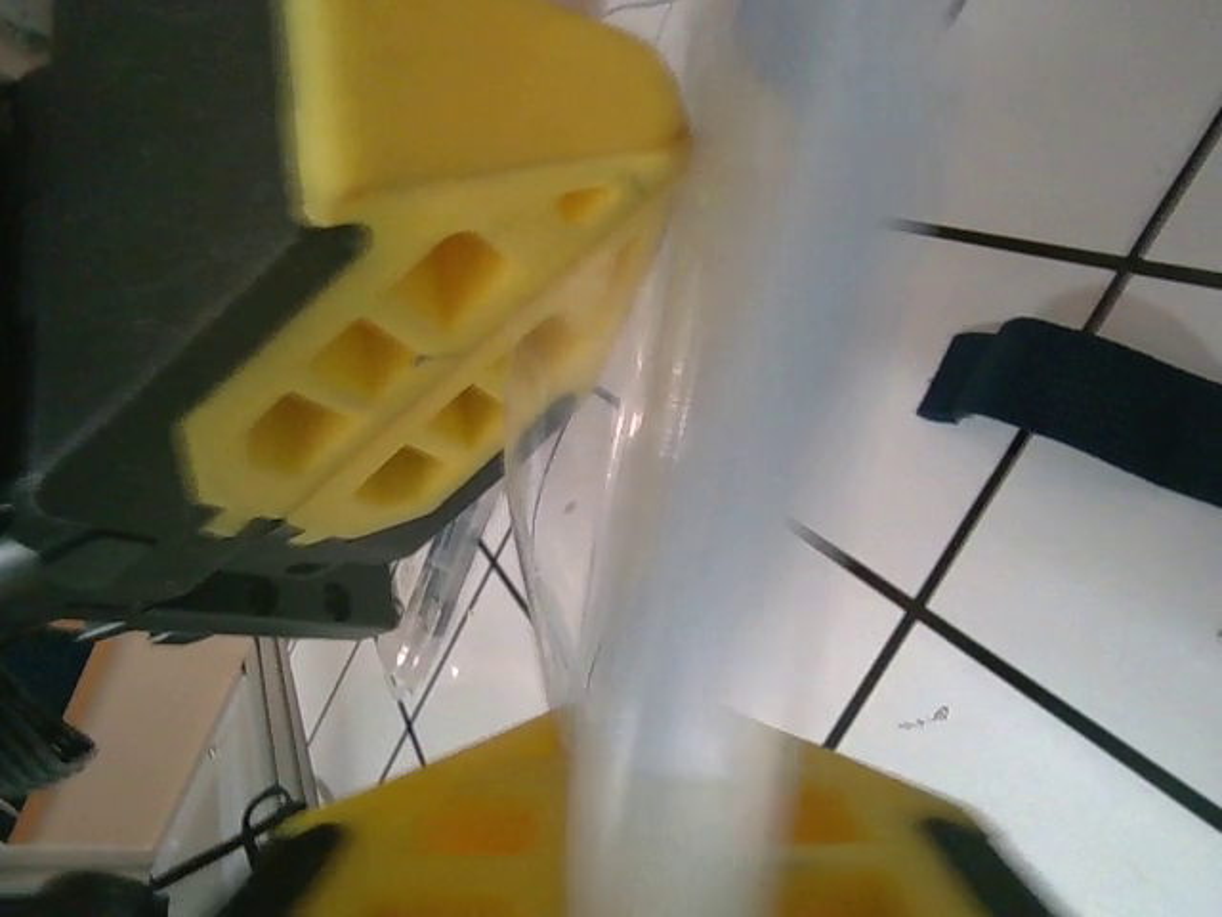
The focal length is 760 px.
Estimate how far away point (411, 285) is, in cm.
7.0
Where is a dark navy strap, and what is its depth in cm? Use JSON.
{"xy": [1089, 400], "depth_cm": 17.0}
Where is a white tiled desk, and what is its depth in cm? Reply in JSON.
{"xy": [1070, 170], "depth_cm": 20.1}
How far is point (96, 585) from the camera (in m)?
0.077
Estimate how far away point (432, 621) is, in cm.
40.1
